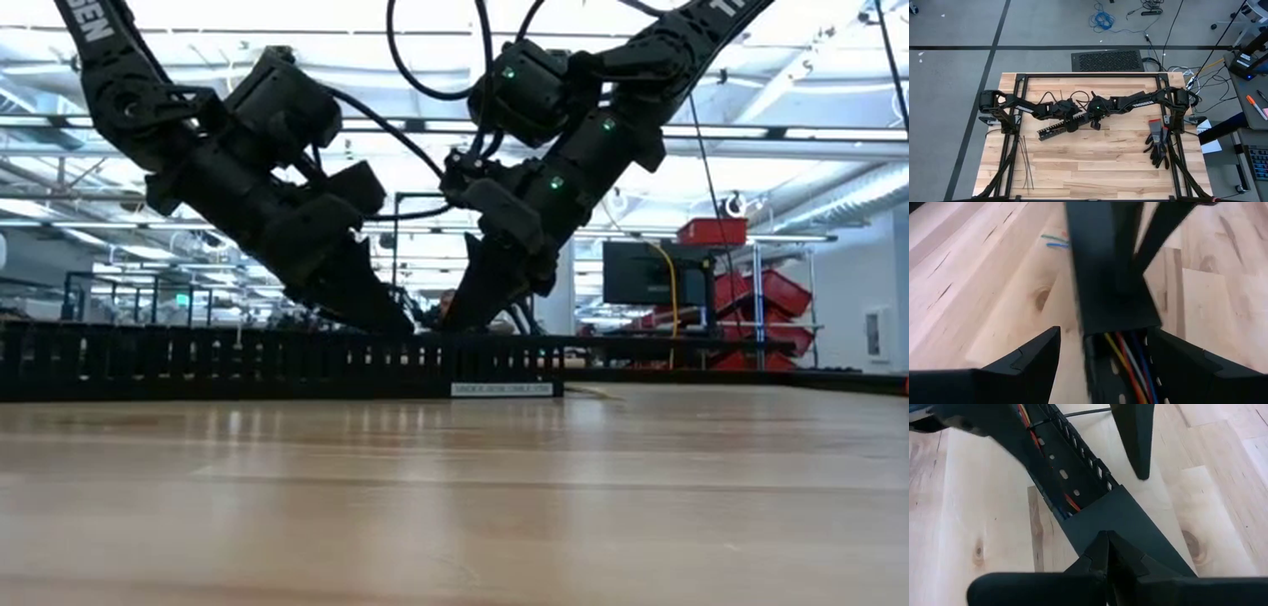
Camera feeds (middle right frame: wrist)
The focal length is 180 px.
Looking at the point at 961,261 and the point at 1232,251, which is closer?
the point at 961,261

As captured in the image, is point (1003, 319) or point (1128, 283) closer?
point (1128, 283)

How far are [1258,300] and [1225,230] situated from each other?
113 mm

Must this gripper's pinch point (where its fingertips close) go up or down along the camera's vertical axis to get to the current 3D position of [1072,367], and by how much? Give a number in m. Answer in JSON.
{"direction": "down", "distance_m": 0.030}

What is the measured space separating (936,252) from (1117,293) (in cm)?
21.6

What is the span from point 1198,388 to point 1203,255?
0.654 ft

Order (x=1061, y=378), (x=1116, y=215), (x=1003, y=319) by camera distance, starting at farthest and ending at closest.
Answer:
1. (x=1003, y=319)
2. (x=1061, y=378)
3. (x=1116, y=215)

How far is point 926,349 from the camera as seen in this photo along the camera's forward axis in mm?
144

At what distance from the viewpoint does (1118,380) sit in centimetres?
11.3

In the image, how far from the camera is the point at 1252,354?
0.150m

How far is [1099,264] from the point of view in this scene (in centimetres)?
13.2

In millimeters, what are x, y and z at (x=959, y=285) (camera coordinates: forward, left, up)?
(179, 130, 19)

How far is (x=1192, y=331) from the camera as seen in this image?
0.525ft

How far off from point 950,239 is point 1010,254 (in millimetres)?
81

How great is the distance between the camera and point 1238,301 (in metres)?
0.180

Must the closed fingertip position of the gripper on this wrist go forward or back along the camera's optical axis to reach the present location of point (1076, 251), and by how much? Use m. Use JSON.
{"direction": "forward", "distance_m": 0.028}

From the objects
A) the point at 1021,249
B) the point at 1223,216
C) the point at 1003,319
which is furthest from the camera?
the point at 1223,216

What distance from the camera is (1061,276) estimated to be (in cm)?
18.9

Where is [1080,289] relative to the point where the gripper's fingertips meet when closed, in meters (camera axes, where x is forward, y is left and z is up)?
(0.011, 0.016, 0.029)

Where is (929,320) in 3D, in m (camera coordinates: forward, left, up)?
(0.158, 0.141, -0.014)

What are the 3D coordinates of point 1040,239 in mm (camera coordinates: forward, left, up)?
(220, 60, 78)

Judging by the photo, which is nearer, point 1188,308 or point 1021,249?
point 1188,308

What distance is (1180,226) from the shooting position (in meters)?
0.244

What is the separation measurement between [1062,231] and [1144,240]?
0.159m

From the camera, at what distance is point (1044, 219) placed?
0.242 metres

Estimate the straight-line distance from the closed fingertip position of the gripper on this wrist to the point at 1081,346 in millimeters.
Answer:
46

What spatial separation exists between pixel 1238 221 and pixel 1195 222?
0.064 metres
